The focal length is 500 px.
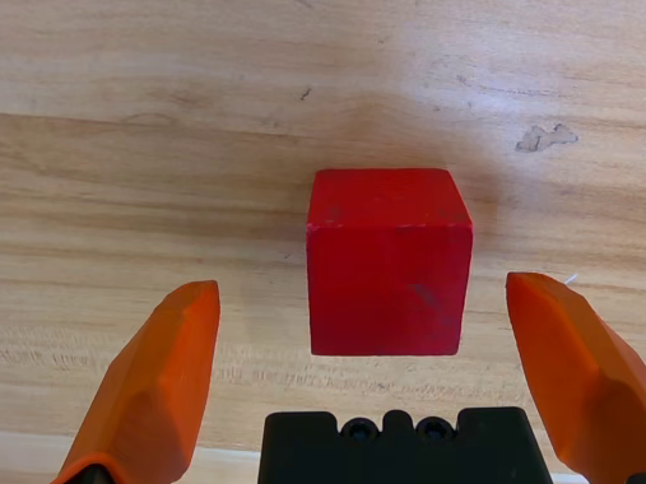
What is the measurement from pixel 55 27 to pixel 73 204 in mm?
53

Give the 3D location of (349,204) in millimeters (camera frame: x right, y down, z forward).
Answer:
(7, -9, 129)

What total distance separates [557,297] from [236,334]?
0.371 feet

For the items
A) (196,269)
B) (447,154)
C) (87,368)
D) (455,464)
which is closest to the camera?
(455,464)

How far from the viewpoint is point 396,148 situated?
15.0 cm

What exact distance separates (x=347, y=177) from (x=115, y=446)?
9.3cm

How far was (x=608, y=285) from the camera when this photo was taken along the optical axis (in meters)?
0.168

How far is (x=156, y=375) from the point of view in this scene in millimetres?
96

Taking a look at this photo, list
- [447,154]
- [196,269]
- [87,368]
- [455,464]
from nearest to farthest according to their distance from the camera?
[455,464] < [447,154] < [196,269] < [87,368]

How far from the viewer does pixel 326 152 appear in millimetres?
152

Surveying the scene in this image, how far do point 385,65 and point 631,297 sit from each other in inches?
4.58

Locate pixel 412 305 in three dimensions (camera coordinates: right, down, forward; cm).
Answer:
(2.3, 1.6, 12.6)

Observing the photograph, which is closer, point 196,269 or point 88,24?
point 88,24

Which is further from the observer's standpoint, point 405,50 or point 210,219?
point 210,219

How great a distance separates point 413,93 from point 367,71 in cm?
1.4

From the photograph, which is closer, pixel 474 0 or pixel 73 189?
pixel 474 0

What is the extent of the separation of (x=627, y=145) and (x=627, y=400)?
0.088m

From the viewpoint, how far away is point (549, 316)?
11.5 cm

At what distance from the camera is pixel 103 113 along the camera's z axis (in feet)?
0.492

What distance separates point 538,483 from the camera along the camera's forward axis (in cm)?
6.6

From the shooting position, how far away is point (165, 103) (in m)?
0.148

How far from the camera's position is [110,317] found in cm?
18.4

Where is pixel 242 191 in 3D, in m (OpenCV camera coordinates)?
(-0.025, -0.016, 0.159)
